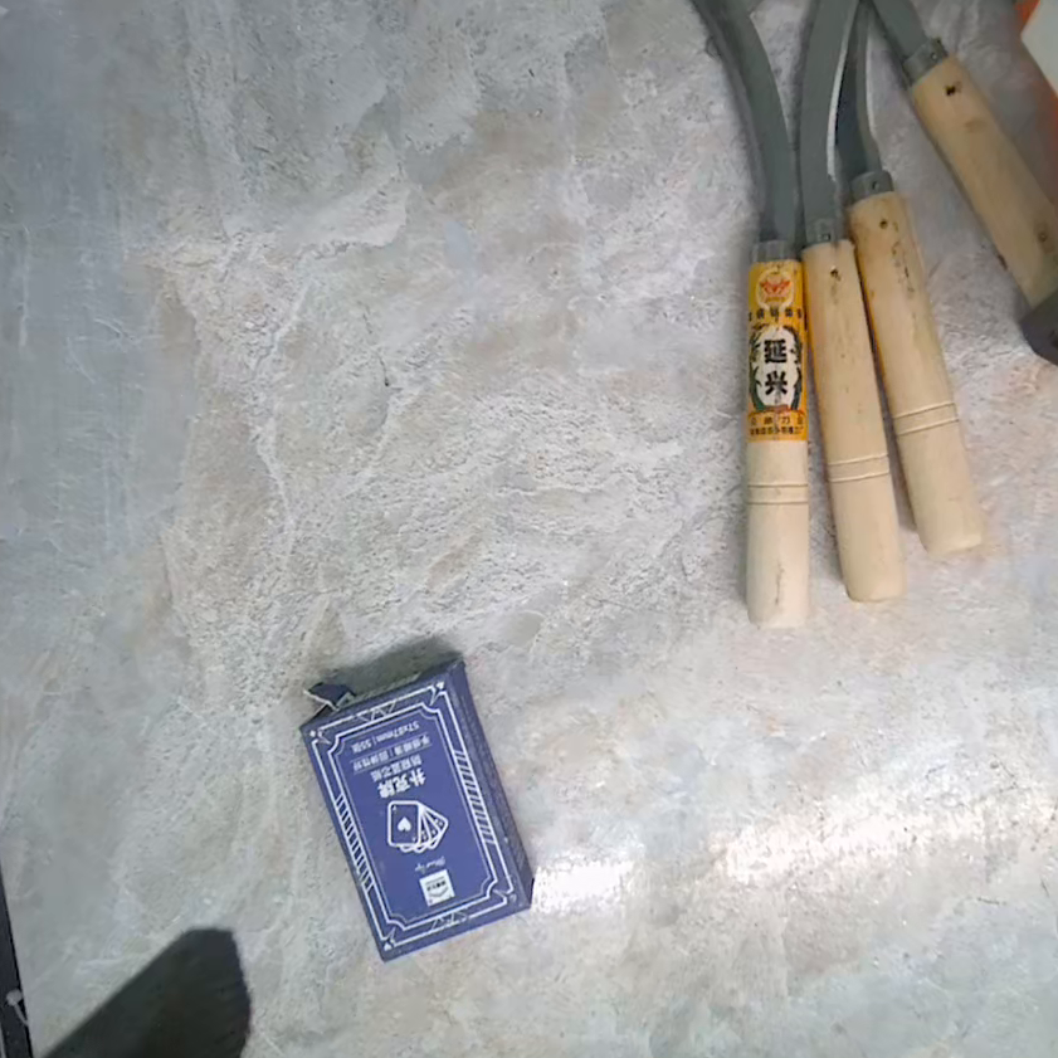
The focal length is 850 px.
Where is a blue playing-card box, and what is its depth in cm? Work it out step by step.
Position in the image: (395, 749)
Edge pixels: (380, 694), (464, 931)
Apparent size = sqrt((464 - 380)**2 + (931 - 694)**2) = 251 px
Physical size ~ 9.0 cm
Distance = focal length * physical size / apparent size = 850 * 9.0 / 251 = 30.5 cm
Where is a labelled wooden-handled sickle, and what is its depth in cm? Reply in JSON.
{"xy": [773, 371], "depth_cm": 31.6}
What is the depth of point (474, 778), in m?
0.319
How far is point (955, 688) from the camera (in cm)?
34.3
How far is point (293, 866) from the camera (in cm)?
33.8
